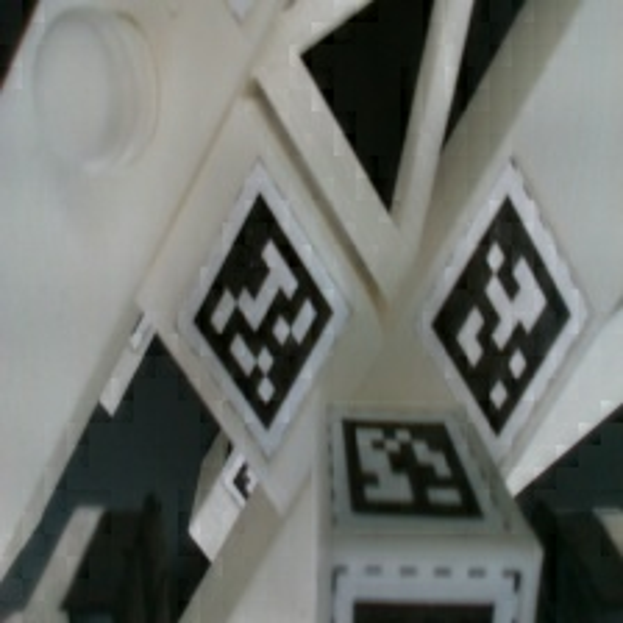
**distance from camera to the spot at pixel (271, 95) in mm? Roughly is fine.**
85

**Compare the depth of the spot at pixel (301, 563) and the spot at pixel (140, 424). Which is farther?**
spot at pixel (140, 424)

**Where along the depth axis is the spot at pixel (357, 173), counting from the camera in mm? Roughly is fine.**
88

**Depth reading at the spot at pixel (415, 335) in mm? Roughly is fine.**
85

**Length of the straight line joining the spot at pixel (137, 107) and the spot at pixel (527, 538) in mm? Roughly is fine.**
69

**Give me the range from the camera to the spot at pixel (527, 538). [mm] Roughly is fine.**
60

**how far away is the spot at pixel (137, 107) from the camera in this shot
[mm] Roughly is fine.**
71

